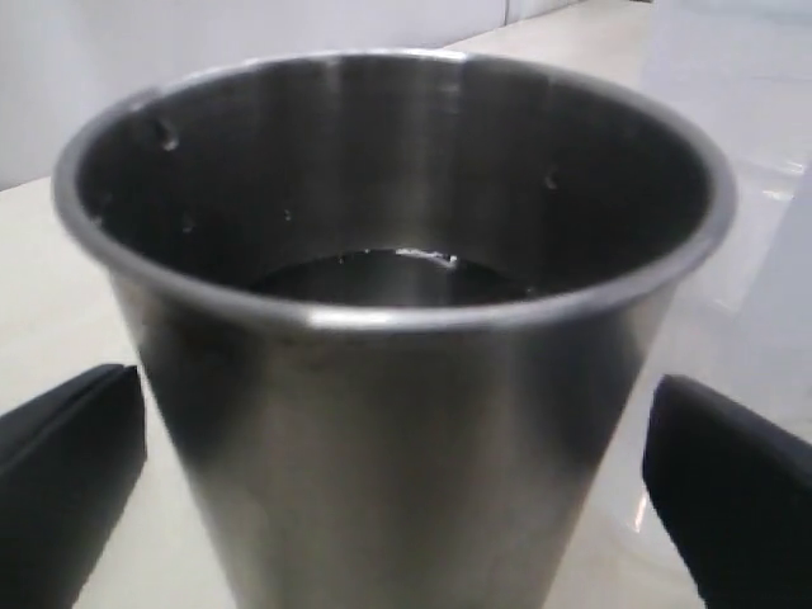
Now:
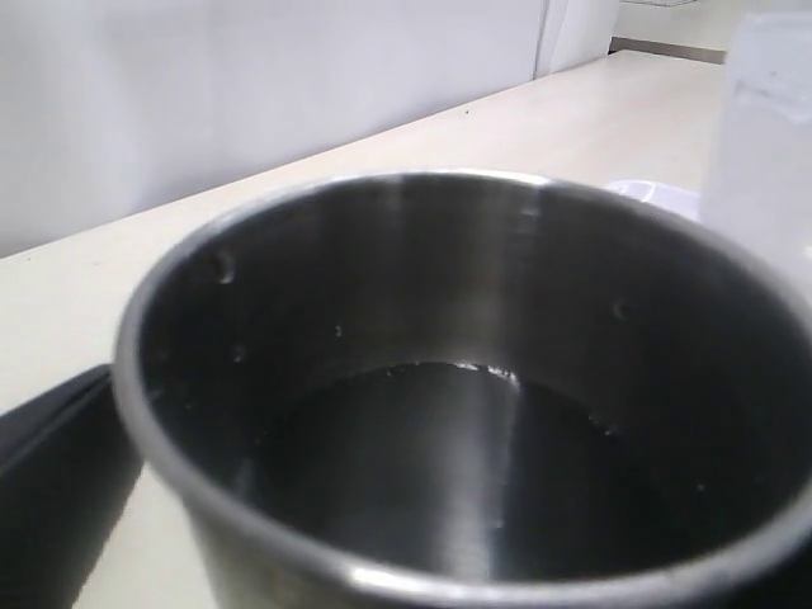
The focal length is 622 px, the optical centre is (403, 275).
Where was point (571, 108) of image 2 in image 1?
[541, 52]
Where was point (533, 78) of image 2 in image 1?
[504, 23]
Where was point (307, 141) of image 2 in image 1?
hidden
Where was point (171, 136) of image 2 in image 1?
[133, 77]
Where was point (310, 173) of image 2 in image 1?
hidden
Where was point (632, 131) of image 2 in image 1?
[601, 73]
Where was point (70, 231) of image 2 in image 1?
[32, 175]
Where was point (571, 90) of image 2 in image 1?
[541, 35]
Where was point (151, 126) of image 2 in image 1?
[111, 66]
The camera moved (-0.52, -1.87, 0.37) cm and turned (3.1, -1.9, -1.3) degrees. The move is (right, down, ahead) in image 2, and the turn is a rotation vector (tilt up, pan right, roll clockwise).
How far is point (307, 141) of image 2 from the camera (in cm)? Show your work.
Same point in image 1: hidden, so can't triangulate
Depth ≈ 53.4 cm
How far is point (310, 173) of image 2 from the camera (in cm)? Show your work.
Same point in image 1: hidden, so can't triangulate
Depth ≈ 49.9 cm
